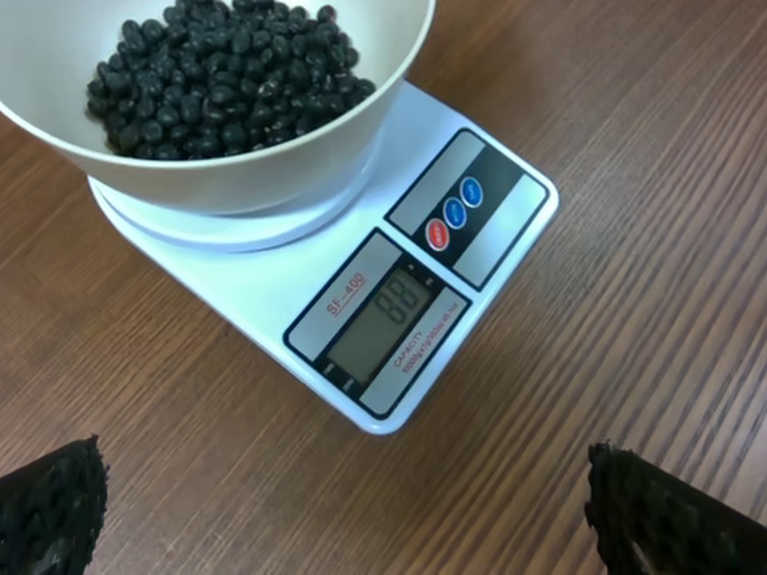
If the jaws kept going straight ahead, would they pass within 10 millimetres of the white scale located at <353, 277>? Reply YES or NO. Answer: NO
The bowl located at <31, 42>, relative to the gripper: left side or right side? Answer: left
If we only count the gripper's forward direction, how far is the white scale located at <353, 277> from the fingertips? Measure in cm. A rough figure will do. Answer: 14 centimetres
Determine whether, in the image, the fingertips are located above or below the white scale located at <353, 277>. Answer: below
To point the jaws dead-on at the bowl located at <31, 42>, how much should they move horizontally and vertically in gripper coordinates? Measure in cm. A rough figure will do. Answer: 13 centimetres left, then 7 centimetres up
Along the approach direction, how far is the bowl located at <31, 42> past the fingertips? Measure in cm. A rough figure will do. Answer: 16 centimetres
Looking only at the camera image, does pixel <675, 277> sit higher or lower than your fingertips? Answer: higher
